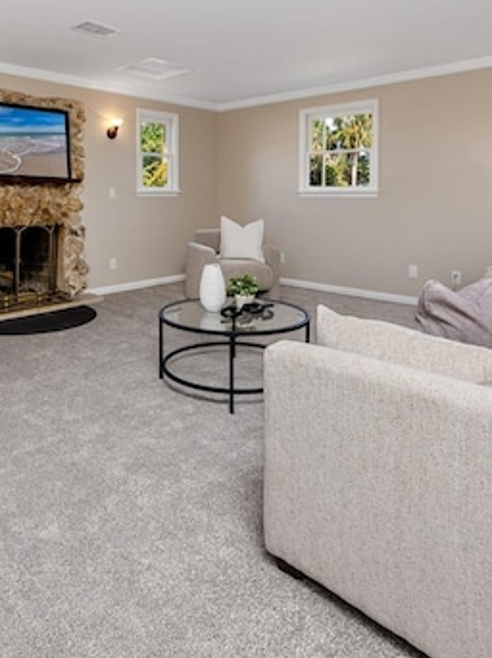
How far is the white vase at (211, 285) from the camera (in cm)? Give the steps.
Edge pixels: (213, 262), (213, 313)
Actual size: about 32.1 cm
Size in pixels = 313 - 262 = 51 px
Focal length: about 550 px
Distance from the camera = focal length * actual size / size in pixels = 550 * 32.1 / 51 = 346.2 cm
